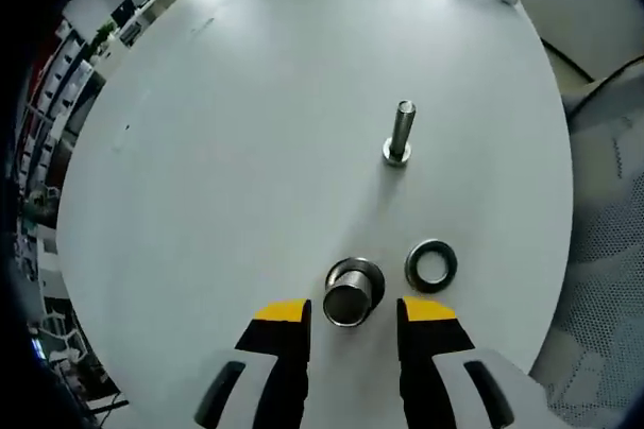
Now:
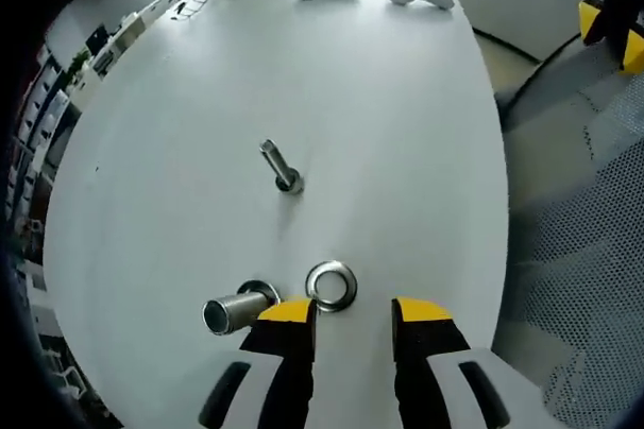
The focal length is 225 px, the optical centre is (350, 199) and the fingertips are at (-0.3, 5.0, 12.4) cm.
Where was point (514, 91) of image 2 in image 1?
[579, 97]
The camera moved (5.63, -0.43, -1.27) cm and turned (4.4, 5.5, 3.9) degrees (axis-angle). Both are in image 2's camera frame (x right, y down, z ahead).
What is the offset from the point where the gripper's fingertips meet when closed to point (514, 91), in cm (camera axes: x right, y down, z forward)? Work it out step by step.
In image 1: (579, 97)
Lens distortion: too large to triangulate
Estimated depth ≈ 18.7 cm
Right of the camera ≈ 19.2 cm
Down from the camera ≈ -12.6 cm
From the fingertips = (right, down, depth) − fingertips = (19.2, -12.6, 18.7) − (-0.3, 5.0, 12.4) = (19.5, -17.6, 6.3) cm
Between the fingers? no
